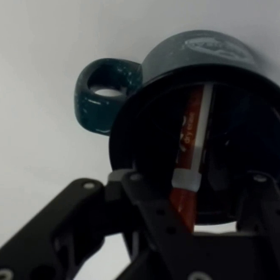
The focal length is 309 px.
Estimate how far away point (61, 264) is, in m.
0.09
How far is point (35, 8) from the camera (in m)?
0.23
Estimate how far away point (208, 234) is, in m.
0.10
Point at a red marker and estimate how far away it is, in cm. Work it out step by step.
Position in the image: (193, 132)
Edge pixels: (177, 155), (201, 158)
Size in pixels = sqrt((201 - 177)^2 + (158 - 155)^2) = 24 px
Actual size ≈ 1.5 cm
Distance = focal length * actual size / size in pixels = 309 * 1.5 / 24 = 19.3 cm
